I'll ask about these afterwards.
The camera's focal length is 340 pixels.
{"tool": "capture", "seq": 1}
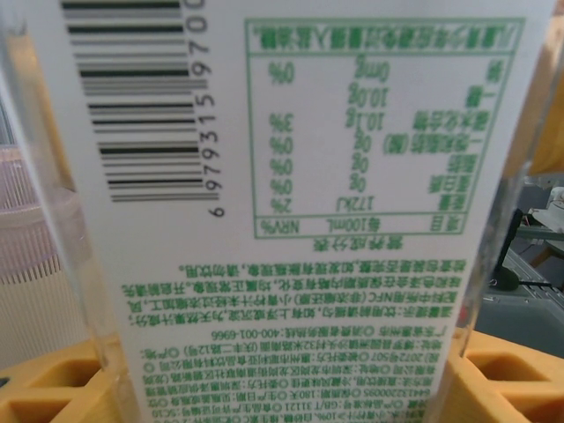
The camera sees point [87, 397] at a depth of 2.3 inches.
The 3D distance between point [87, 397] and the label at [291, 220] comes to 1.9 inches.
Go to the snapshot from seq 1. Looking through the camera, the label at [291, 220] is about 1.9 inches away.
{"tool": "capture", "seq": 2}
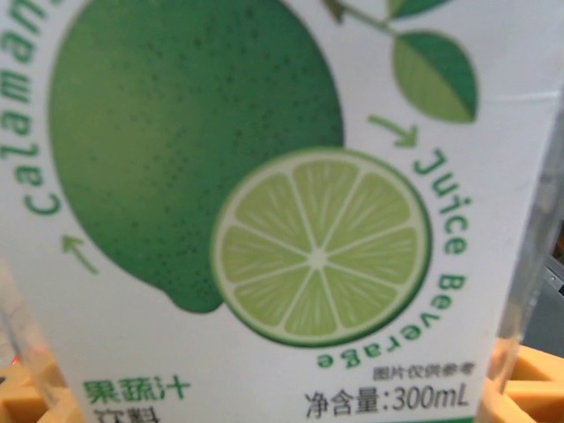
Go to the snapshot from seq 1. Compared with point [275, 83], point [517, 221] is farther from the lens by 32.3 inches.
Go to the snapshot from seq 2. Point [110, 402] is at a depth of 1.9 inches.
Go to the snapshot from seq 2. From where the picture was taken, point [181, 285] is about 1.6 inches away.
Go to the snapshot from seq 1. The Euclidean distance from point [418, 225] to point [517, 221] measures 39.5 inches.
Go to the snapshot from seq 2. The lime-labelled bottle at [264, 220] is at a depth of 1.5 inches.
